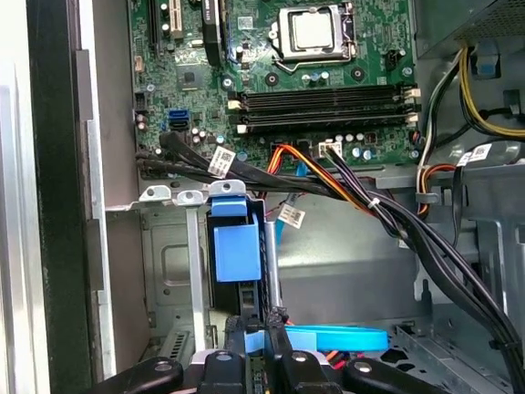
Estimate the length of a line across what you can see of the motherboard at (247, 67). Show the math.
Actual size ≈ 24.7 cm
Edge pixels: (132, 67), (413, 67)
Apparent size = 413 − 132 = 281 px
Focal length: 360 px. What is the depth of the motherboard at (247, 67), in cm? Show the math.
Depth = focal length × actual size / apparent size = 360 × 24.7 / 281 = 31.6 cm
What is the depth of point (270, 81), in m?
0.314
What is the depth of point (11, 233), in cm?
33.3
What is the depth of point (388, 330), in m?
0.322
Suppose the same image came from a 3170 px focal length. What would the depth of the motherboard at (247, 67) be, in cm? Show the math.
Depth = focal length × actual size / apparent size = 3170 × 24.7 / 281 = 278.6 cm
